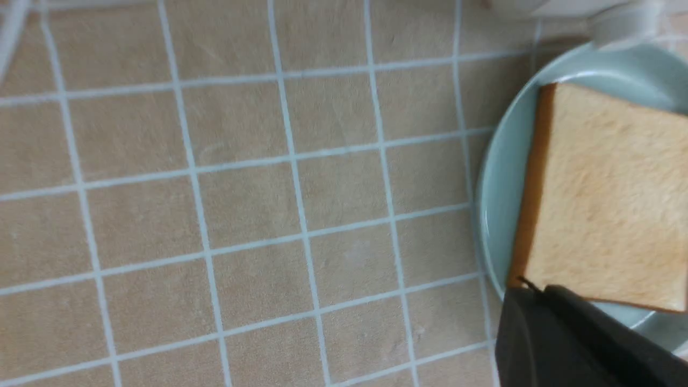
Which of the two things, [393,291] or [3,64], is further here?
[393,291]

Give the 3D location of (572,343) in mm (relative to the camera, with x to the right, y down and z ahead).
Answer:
(42, 27, 92)

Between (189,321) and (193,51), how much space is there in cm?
12.3

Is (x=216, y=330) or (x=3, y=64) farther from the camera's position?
(x=216, y=330)

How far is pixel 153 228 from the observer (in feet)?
0.715

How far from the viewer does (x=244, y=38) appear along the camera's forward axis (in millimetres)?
226

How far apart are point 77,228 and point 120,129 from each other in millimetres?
46

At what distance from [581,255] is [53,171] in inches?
10.22

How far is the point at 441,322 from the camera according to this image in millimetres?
266

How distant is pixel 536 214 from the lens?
0.847ft

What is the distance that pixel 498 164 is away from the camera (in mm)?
266

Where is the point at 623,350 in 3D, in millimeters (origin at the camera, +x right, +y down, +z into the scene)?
(51, 28, 91)

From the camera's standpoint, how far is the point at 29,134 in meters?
0.199

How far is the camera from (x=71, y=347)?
20.8cm

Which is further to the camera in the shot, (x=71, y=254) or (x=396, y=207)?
(x=396, y=207)

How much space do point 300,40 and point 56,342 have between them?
0.567 ft

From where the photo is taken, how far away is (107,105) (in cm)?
20.8

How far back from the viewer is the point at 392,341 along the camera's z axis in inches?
10.22

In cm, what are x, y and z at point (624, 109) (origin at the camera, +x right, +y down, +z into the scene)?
(15.4, -5.0, 27.1)

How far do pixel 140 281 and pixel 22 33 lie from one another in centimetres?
11.2
